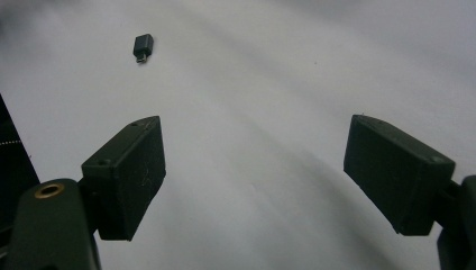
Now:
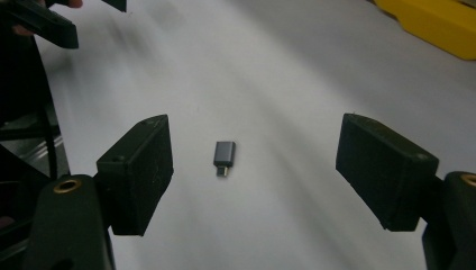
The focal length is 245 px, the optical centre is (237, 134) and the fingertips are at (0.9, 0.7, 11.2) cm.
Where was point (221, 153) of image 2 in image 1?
[139, 44]
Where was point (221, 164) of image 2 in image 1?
[140, 52]
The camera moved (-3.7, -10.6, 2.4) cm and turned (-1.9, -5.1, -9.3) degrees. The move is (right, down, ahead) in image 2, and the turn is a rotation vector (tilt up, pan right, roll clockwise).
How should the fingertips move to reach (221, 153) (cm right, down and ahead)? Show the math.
Match in image 1: (139, 44)
Lens distortion: small
Without the rotation = (139, 44) rotated by (1.9, 5.1, 9.3) degrees = (178, 25)
Shift in y = 25 - 153 = -128 px
Pixels from centre = 25 - 134 = -109 px
Depth = (focal length * move down - pixels from centre * move ahead) / shift = (245 * (-10.6) - (-109) * 2.4) / (-128) = (-2597 - (-261.6)) / (-128) = -2335.4 / (-128) = 18.2 cm
Right of the camera = (x - centre x) * depth / focal length = (221 - 237) * 18.2 / 245 = -1.2 cm
Down from the camera = (y - centre y) * depth / focal length = (153 - 134) * 18.2 / 245 = 1.4 cm
Offset = (right, down, depth) - fingertips = (-1.2, 1.4, 18.2) - (0.9, 0.7, 11.2) = (-2.1, 0.7, 7.0) cm
Between the fingers? no
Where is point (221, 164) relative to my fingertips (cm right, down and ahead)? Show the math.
Match in image 1: (140, 52)
Lens distortion: small
Without the rotation = (140, 52) rotated by (1.9, 5.1, 9.3) degrees = (178, 33)
Shift in y = 33 - 164 = -131 px
Pixels from centre = 33 - 134 = -101 px
Depth = (focal length * move down - pixels from centre * move ahead) / shift = (245 * (-10.6) - (-101) * 2.4) / (-131) = (-2597 - (-242.4)) / (-131) = -2354.6 / (-131) = 18.0 cm
Right of the camera = (x - centre x) * depth / focal length = (221 - 237) * 18.0 / 245 = -1.2 cm
Down from the camera = (y - centre y) * depth / focal length = (164 - 134) * 18.0 / 245 = 2.2 cm
Offset = (right, down, depth) - fingertips = (-1.2, 2.2, 18.0) - (0.9, 0.7, 11.2) = (-2.1, 1.5, 6.8) cm
Between the fingers? no
